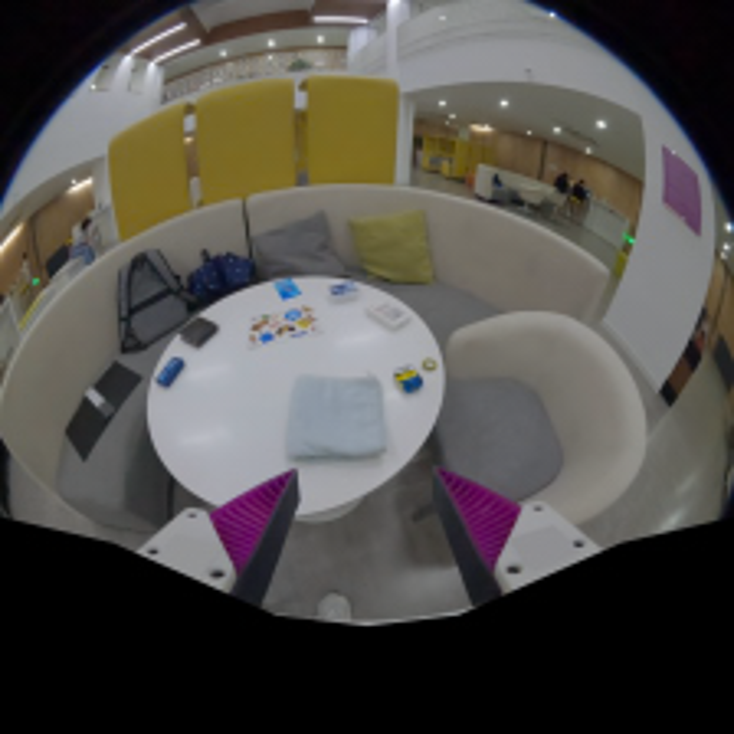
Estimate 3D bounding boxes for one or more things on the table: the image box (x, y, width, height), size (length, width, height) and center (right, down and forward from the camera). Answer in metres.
- light blue folded cloth: [285, 377, 102, 82]; [0.202, 0.199, 0.018]; [-0.063, 0.101, 0.599] m
- blue and yellow box: [393, 367, 30, 26]; [0.056, 0.050, 0.025]; [0.093, 0.033, 0.658] m

